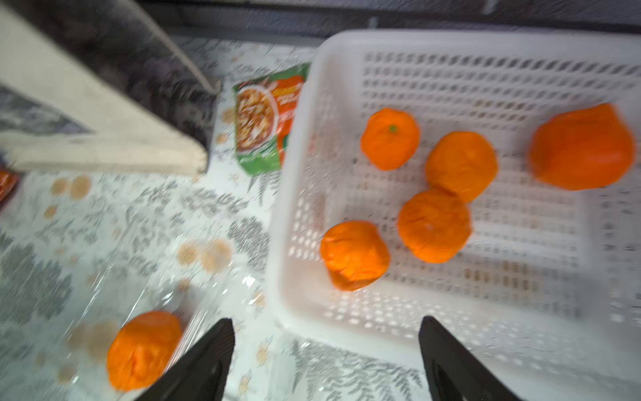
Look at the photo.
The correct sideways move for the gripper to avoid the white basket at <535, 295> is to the left.
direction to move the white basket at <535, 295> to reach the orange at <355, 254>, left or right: left
